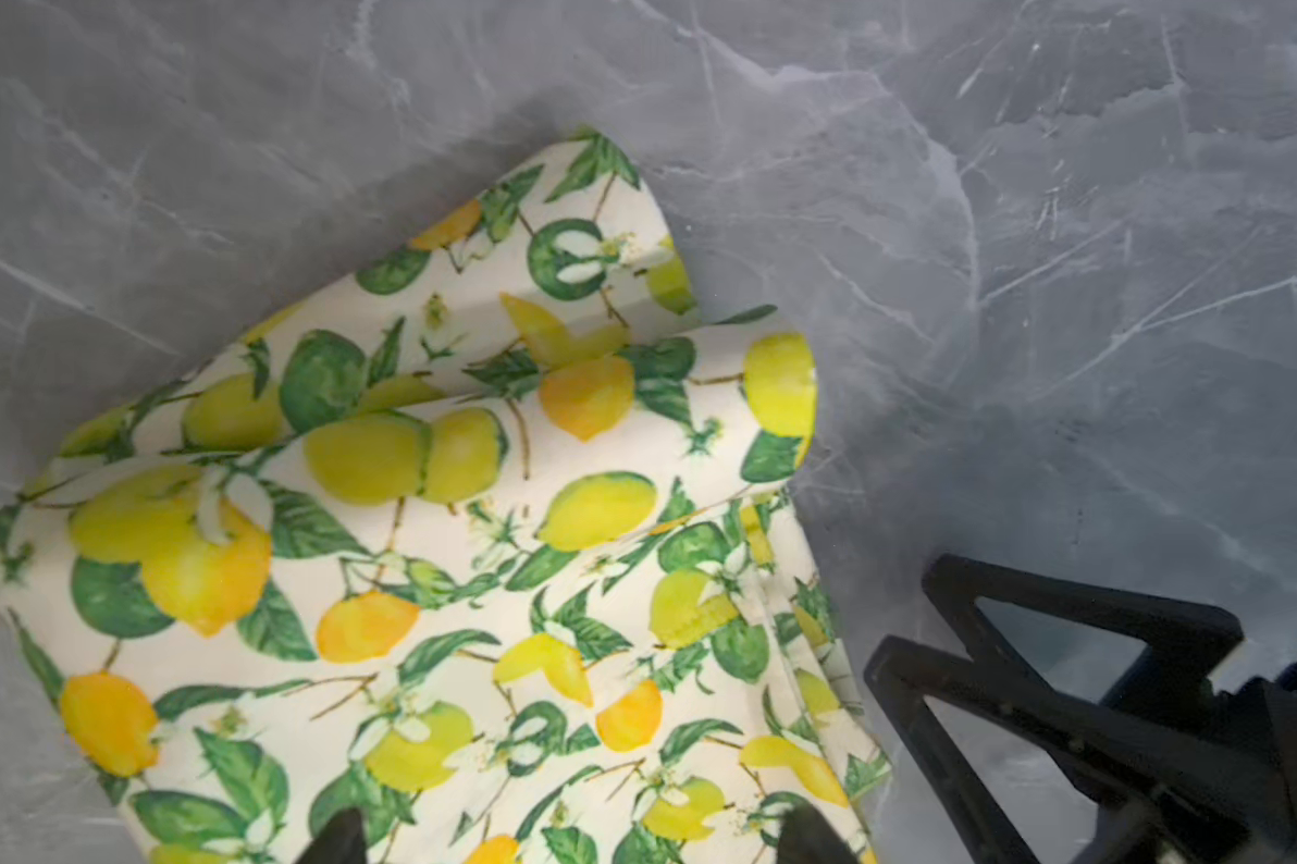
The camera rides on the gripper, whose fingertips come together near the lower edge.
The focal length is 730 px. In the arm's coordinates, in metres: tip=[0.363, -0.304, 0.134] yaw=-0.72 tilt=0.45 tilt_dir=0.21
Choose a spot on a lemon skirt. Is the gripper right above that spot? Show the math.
Lemon skirt: at (411, 575)
Spot straight below the gripper: (474, 629)
Error right in the picture ≈ -0.015 m
Error up in the picture ≈ 0.020 m
Picture right, in the arm's axes = (cos(yaw), sin(yaw)) = (cos(-0.72), sin(-0.72)) = (0.752, -0.659)
Picture up, in the arm's axes = (-sin(yaw), cos(yaw)) = (0.659, 0.752)
Move = error right · picture right + error up · picture up = -0.015 · (0.752, -0.659) + 0.020 · (0.659, 0.752) = (0.002, 0.025) m
New position = tip + move = (0.363, -0.304) + (0.002, 0.025) = (0.365, -0.279) m
Distance to move = √(0.002² + 0.025²) = 0.025 m
Lined up (within 0.02 m)? 0.025 ≥ 0.02, so no
